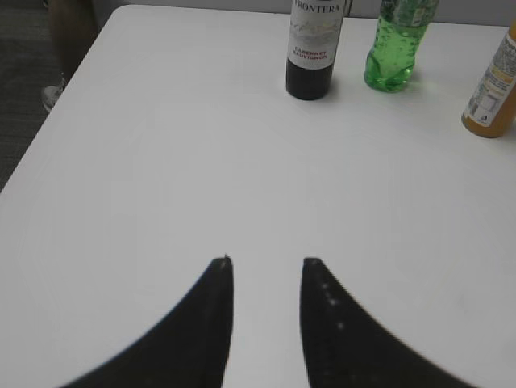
Along where the gripper points, the separation between its tips and the wine bottle located at (312, 45) is 39.4 centimetres.
Aiming the tool tip at the wine bottle located at (312, 45) without moving forward requires 5.7 centimetres to the right and 6.1 centimetres up.
